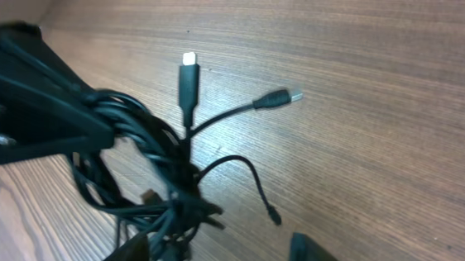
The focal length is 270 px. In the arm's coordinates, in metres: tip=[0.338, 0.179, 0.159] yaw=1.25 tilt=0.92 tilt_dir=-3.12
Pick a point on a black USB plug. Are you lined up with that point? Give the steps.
Black USB plug: pixel (189, 68)
Spot straight below the gripper: (301, 258)
Offset right in the picture ≈ -0.023 m
Offset up in the picture ≈ 0.092 m
Picture right, in the arm's axes = (cos(yaw), sin(yaw)) = (cos(1.25), sin(1.25)) = (0.315, 0.949)
Picture up, in the arm's axes = (-sin(yaw), cos(yaw)) = (-0.949, 0.315)
Move = offset right · picture right + offset up · picture up = -0.023 · (0.315, 0.949) + 0.092 · (-0.949, 0.315) = (-0.095, 0.007) m
Goal = tip + move = (0.338, 0.179) + (-0.095, 0.007) = (0.243, 0.186) m
Distance to move = √((-0.095)² + 0.007²) = 0.095 m
Lined up (within 0.02 m)? 0.095 ≥ 0.02, so no
